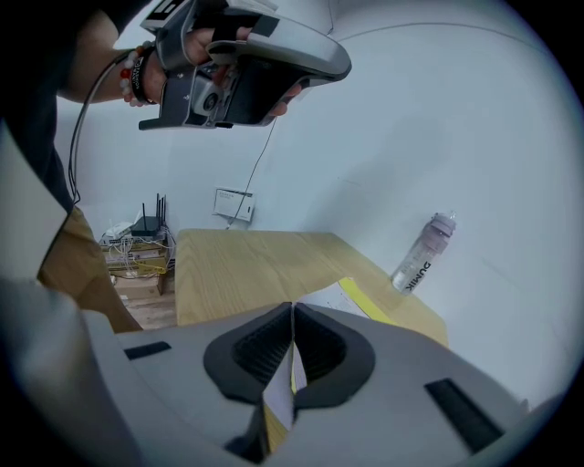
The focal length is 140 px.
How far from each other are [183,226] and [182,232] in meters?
0.910

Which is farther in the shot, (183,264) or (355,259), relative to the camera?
(355,259)

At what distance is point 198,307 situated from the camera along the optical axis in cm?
15.2

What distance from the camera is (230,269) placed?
241 millimetres

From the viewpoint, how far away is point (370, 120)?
492 mm

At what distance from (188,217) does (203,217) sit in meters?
0.123

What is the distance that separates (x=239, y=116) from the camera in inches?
4.42

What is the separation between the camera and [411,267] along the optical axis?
36.5 centimetres

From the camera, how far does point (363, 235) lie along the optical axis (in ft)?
1.848

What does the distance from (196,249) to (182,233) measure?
2.58 inches

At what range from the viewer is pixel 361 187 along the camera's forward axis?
0.563 m

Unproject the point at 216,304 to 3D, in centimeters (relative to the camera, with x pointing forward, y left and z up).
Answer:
(17.0, 11.0, -10.1)

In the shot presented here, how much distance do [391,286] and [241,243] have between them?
49.5 cm

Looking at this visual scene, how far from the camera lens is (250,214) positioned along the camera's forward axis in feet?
3.622

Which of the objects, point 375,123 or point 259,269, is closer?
point 259,269

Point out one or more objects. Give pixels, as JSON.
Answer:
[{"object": "clear bottle", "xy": [423, 253]}]

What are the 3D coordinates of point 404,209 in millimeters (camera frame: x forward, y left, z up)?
(435, -416, 92)

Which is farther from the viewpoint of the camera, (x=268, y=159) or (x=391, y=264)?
(x=268, y=159)
